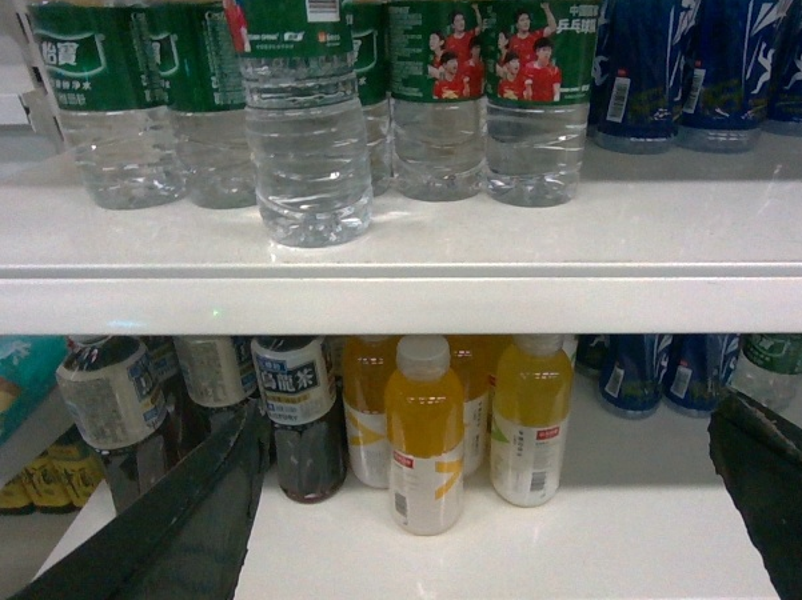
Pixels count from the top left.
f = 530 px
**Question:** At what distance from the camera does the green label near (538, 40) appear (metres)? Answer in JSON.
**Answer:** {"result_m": 0.288}

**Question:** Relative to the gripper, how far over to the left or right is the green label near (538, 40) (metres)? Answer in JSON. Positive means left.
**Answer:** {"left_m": -0.042}

